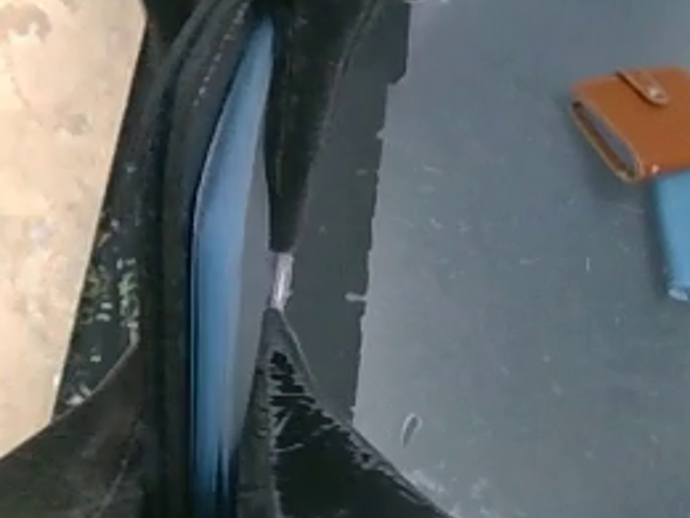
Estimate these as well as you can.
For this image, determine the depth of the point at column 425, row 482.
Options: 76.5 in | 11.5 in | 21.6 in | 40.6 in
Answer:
21.6 in
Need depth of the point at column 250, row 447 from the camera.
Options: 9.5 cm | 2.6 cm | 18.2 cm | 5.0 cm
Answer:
9.5 cm
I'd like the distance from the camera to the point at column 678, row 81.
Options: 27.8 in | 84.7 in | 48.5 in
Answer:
27.8 in
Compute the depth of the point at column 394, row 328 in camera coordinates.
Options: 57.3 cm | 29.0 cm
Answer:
57.3 cm
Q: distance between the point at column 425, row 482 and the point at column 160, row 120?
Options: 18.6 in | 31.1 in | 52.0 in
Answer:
18.6 in
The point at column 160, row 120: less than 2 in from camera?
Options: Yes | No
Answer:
No
